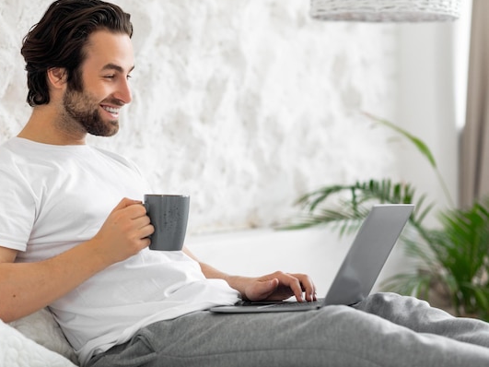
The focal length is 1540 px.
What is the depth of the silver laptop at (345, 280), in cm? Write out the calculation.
Edges: (239, 313), (412, 205)
True span ≈ 38.1 cm
Span in the image = sqrt((412 - 239)^2 + (313 - 205)^2) = 204 px
Depth = focal length * true span / span in the image = 1540 * 38.1 / 204 = 287.6 cm
